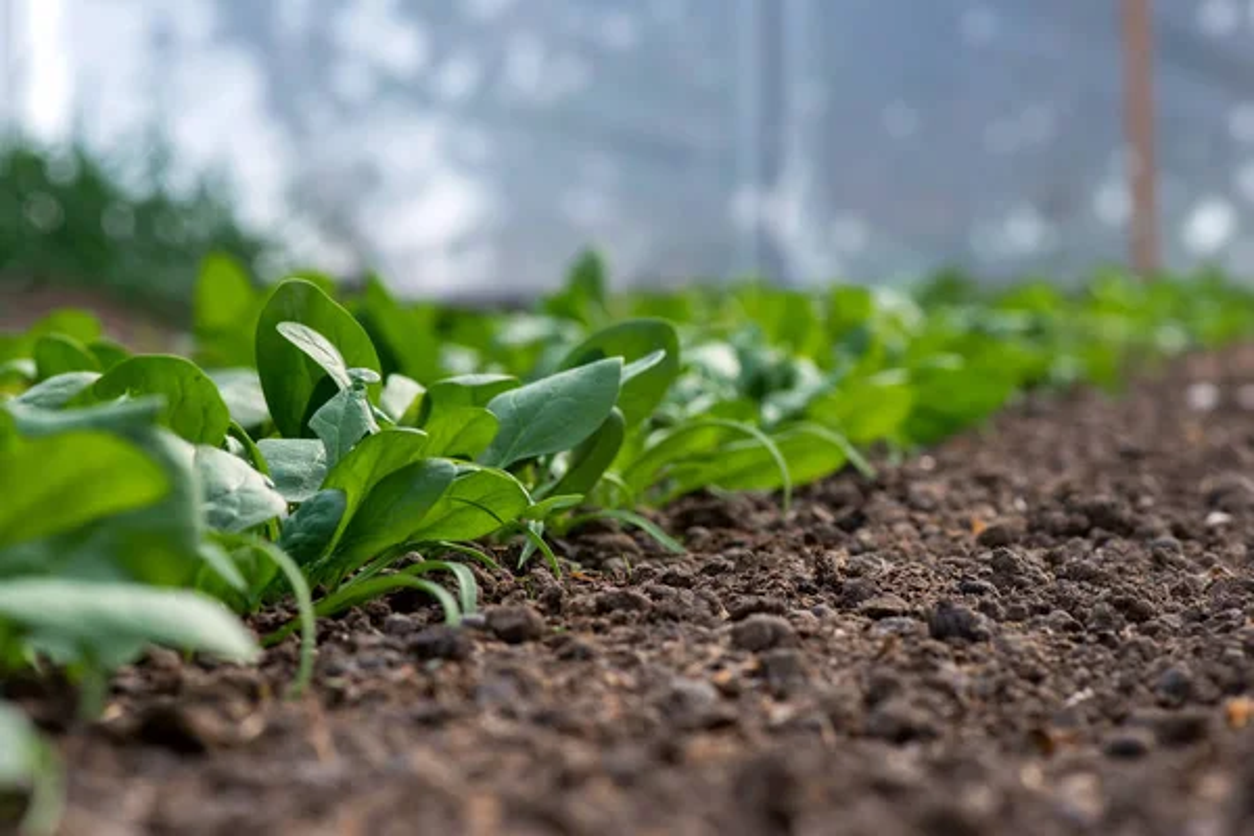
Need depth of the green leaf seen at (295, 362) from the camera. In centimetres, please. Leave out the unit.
68.0

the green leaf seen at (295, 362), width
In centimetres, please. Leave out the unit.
4.1

